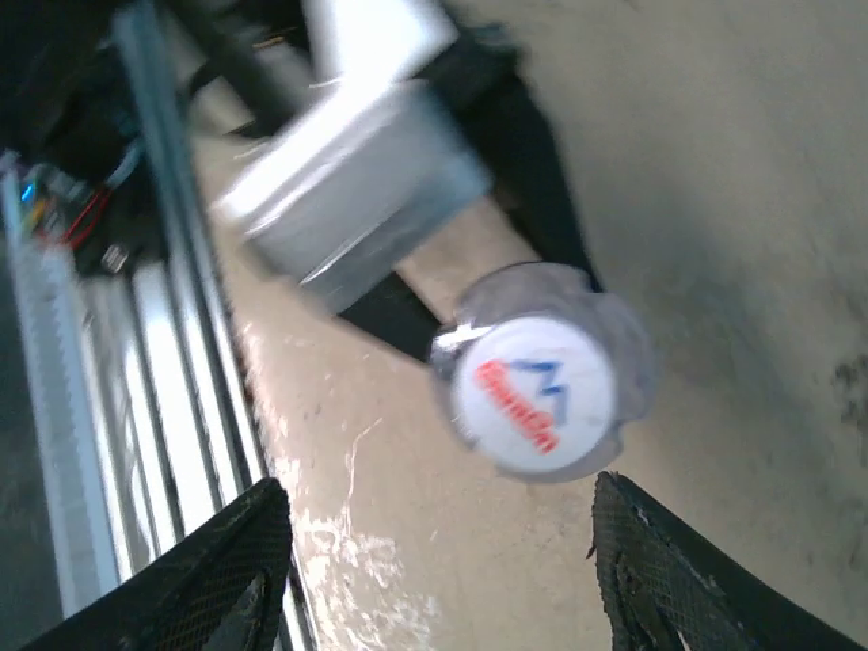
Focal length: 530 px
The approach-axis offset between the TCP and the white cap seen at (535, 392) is 1.6 centimeters.
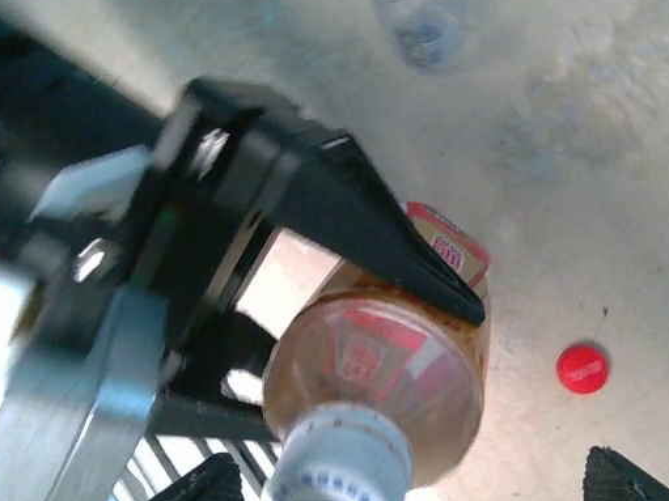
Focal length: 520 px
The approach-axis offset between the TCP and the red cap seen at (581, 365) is 19.2 centimeters.
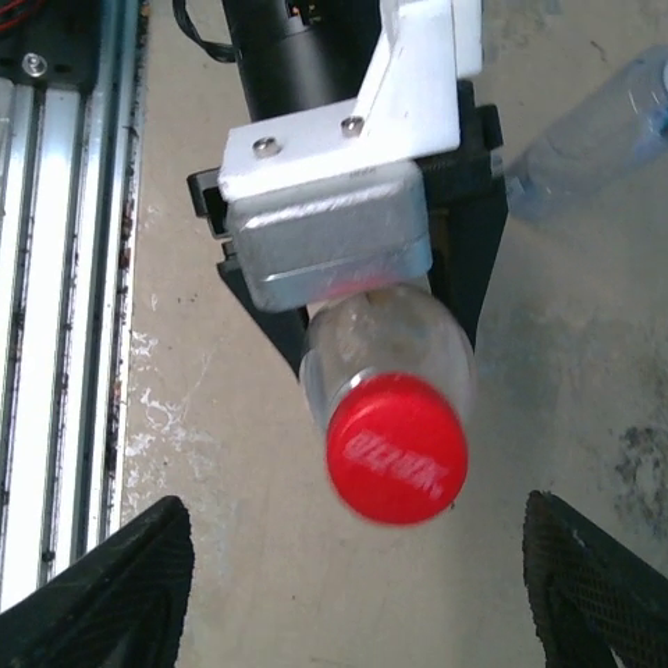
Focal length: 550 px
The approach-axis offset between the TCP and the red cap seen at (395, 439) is 1.8 centimeters.
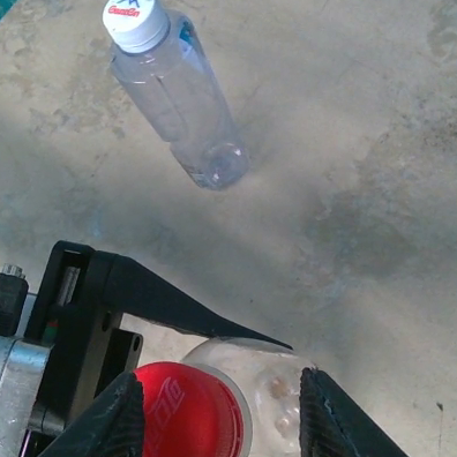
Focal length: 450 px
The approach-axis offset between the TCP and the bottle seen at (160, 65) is 20.5 centimeters.
